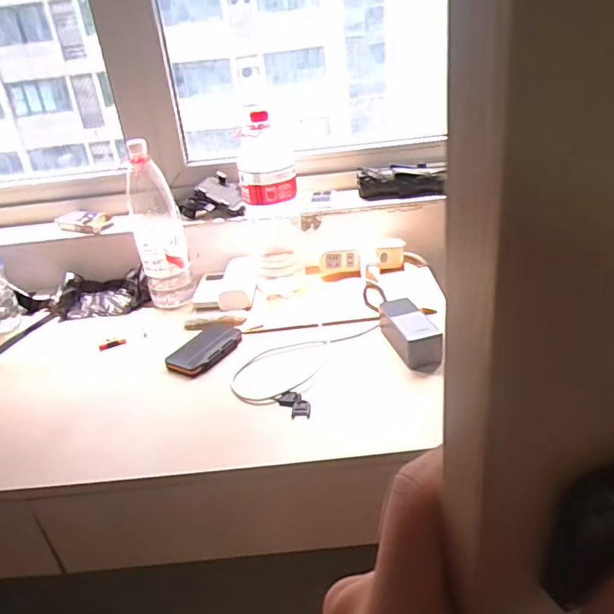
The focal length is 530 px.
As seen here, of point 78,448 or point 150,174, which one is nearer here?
point 78,448

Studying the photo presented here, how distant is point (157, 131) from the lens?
112.4 centimetres

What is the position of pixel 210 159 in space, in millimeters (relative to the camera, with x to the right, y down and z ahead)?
(-215, -329, 1171)

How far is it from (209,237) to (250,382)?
1.223ft

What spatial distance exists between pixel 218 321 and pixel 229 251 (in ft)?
0.703

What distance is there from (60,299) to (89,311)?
2.43 inches

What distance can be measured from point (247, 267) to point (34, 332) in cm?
43.4

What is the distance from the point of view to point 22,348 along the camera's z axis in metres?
0.993

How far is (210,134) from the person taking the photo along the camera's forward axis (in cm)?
117.1

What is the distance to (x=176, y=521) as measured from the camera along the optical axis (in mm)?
682

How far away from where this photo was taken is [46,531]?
68.5cm

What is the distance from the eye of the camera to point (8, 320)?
1086 mm

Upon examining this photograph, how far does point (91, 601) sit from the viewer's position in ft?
3.542

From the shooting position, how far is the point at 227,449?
2.783 feet

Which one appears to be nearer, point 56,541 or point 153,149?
point 56,541

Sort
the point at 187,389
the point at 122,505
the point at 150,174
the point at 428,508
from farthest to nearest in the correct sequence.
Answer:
the point at 150,174, the point at 187,389, the point at 122,505, the point at 428,508

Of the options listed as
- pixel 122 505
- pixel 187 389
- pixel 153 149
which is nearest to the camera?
pixel 122 505

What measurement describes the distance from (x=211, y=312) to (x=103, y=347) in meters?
0.194

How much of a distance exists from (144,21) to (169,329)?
628 millimetres

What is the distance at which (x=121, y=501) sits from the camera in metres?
0.658

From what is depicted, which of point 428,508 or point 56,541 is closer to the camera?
point 428,508

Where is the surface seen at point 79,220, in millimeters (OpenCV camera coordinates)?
(-472, -180, 1091)

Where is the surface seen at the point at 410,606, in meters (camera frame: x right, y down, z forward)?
(0.024, 0.069, 0.121)
